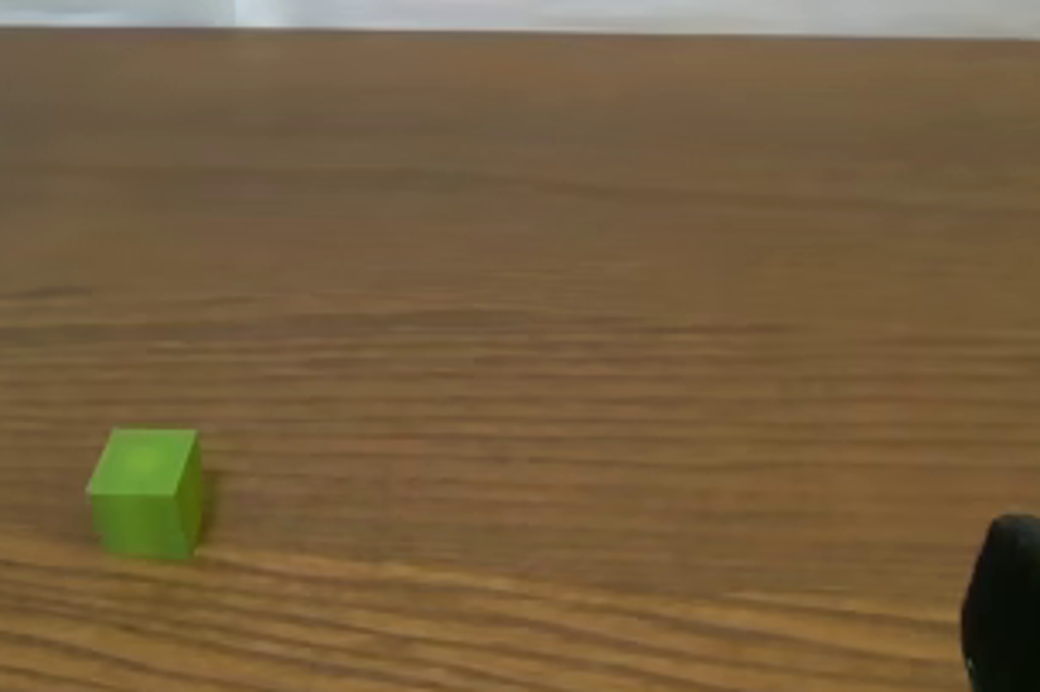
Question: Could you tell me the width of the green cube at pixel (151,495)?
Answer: 3.2 cm

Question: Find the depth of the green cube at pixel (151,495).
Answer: 31.9 cm

